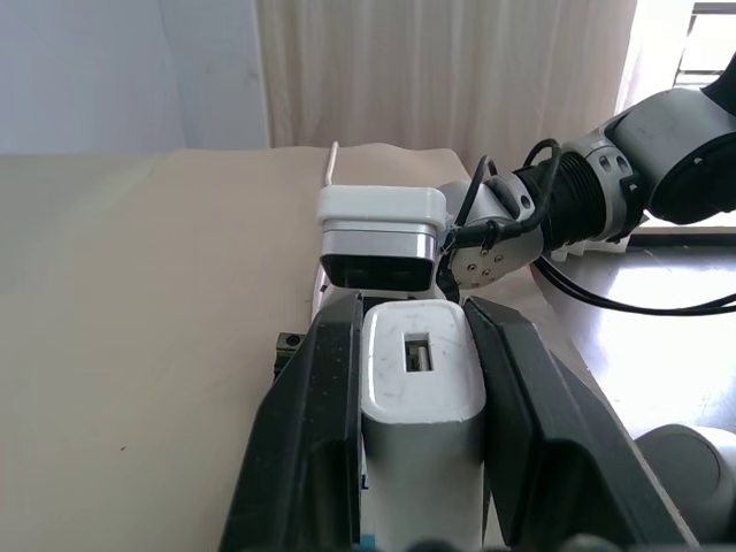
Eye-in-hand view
What's the depth of the white charger located at (421, 380) in this frame, in centimetres?
7.7
Can you measure the spot at pixel (512, 345) to the white charger located at (421, 380), in centimetres?
1.6
What distance separates the spot at pixel (651, 143) from the camera, in centimetres?
26.6
